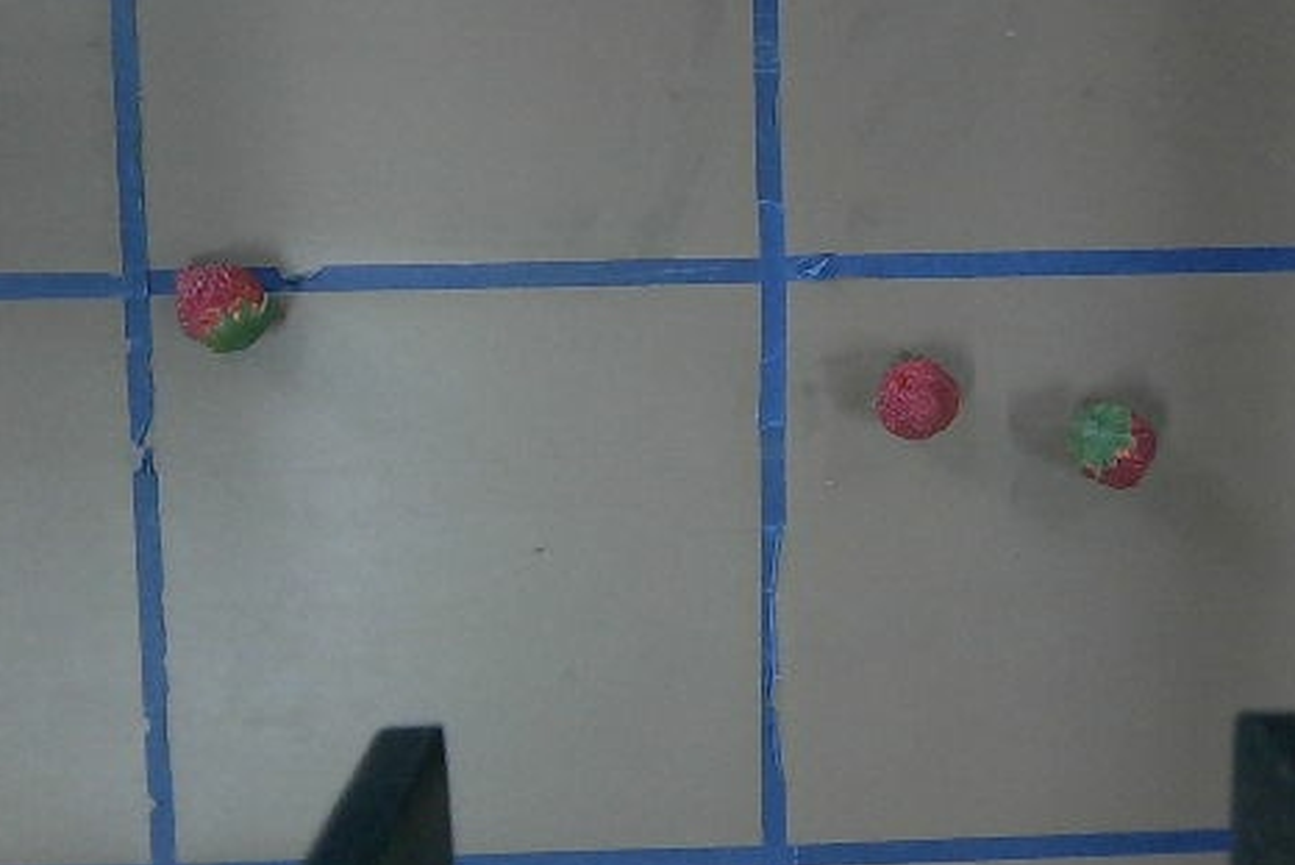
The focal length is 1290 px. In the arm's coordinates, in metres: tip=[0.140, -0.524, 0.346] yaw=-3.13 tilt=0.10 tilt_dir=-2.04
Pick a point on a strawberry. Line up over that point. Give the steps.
Strawberry: at (226, 310)
Where the gripper would land: (737, 417)
Error right in the picture ≈ -0.185 m
Error up in the picture ≈ 0.049 m
Picture right, in the arm's axes = (cos(yaw), sin(yaw)) = (cos(-3.13), sin(-3.13)) = (-1.000, -0.012)
Picture up, in the arm's axes = (-sin(yaw), cos(yaw)) = (0.012, -1.000)
Move = error right * picture right + error up * picture up = -0.185 * (-1.000, -0.012) + 0.049 * (0.012, -1.000) = (0.186, -0.047) m
Goal = tip + move = (0.140, -0.524) + (0.186, -0.047) = (0.326, -0.571) m
Distance to move = sqrt(0.186^2 + (-0.047)^2) = 0.192 m
Lined up to begin with (within 0.02 m)? 0.192 >= 0.02, so no
